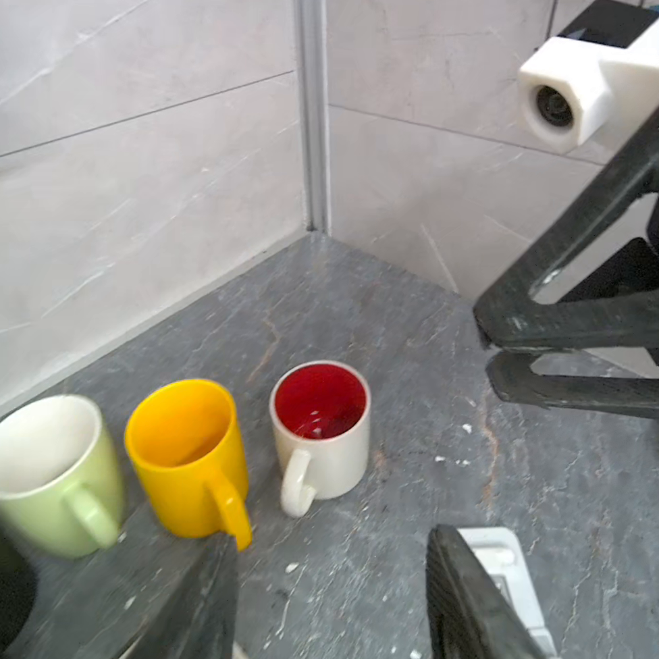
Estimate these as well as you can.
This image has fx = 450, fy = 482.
Scanning the photo from the right edge inward, does the handle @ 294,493 show up later than the yellow mug @ 181,429?
no

Would a left-to-right scan of this photo reach the handle before the yellow mug @ 181,429?
no

Scanning the image like a line of English text, which would you come to first, the red-lined mug @ 321,392 or the light green mug @ 73,490?
the light green mug

Which way would a fan aimed from the light green mug @ 73,490 at the red-lined mug @ 321,392 push the air, right or left as seen by the camera?
right

